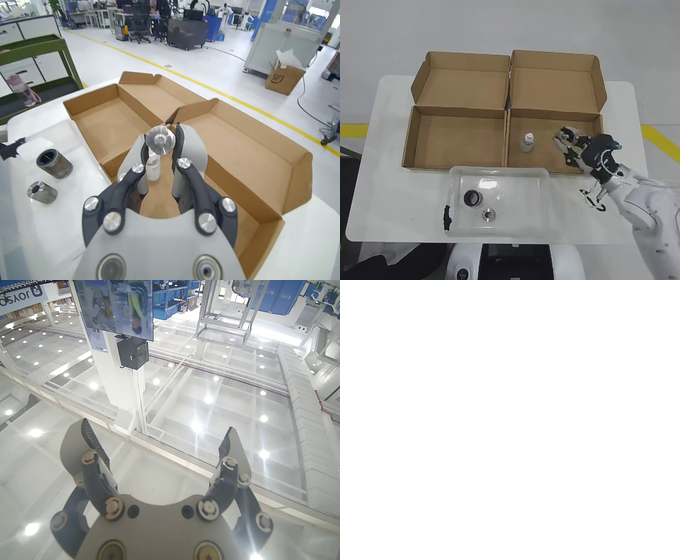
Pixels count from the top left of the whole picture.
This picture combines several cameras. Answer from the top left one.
less depth (the green cart near (35, 50) vs the dark cylindrical sleeve near (54, 164)) ... The dark cylindrical sleeve.
the dark cylindrical sleeve near (54, 164) grip opening ... 0.053m.
distance the smaller silver cylinder near (42, 192) to the green cart near (35, 50) ... 0.757m.
the dark cylindrical sleeve near (54, 164) major axis length ... 0.083m.
the smaller silver cylinder near (42, 192) range from camera ... 0.259m.
